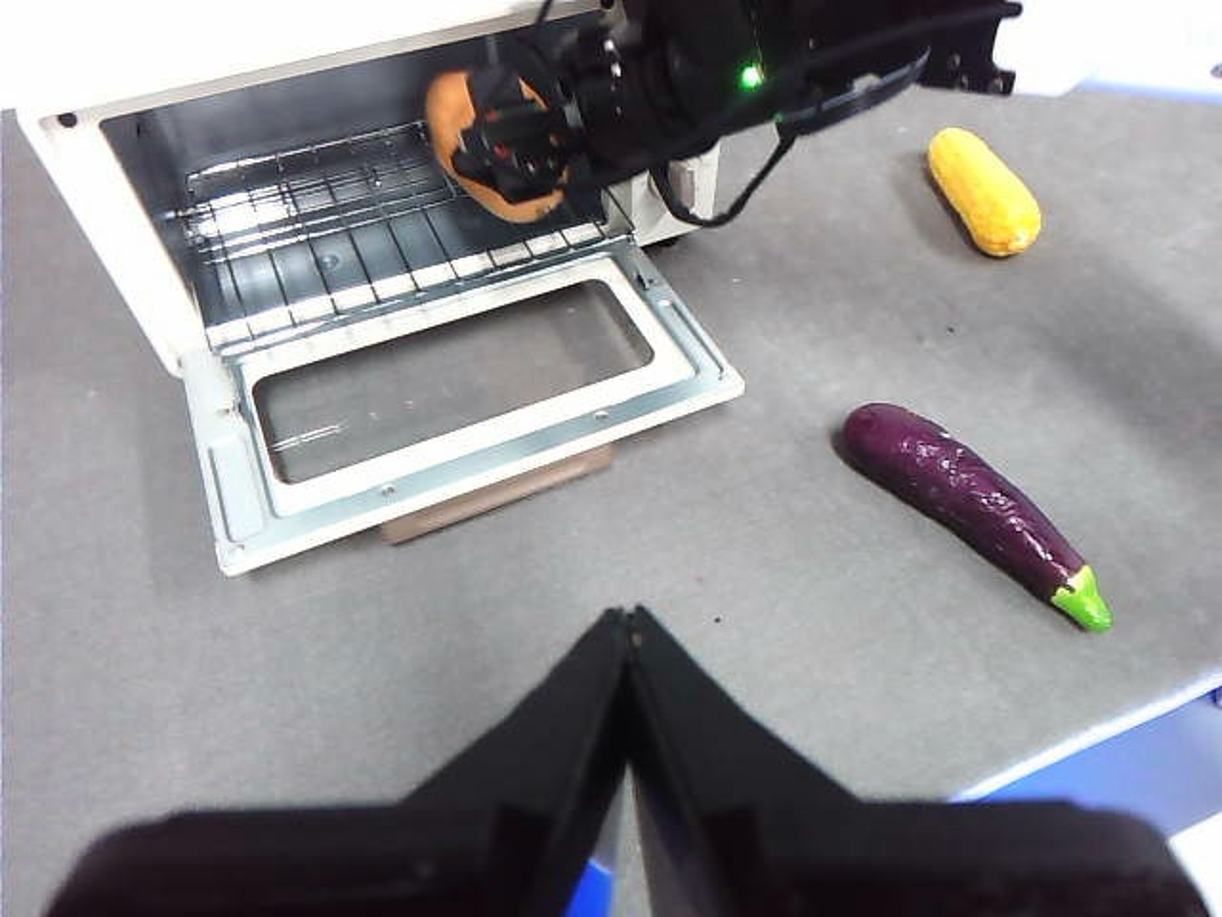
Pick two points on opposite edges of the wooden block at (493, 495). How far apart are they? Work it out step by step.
Real span: about 14.0 cm
Edge pixels: (383, 536), (612, 452)
Apparent span = sqrt((612 - 383)^2 + (536 - 452)^2) = 244 px
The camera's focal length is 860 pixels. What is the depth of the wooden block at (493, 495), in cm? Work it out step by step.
Depth = focal length * real span / apparent span = 860 * 14.0 / 244 = 49.3 cm
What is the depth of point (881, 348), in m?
0.574
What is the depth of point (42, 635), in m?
0.448
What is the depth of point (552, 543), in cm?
48.5
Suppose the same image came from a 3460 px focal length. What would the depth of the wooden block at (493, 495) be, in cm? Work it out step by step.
Depth = focal length * real span / apparent span = 3460 * 14.0 / 244 = 198.5 cm
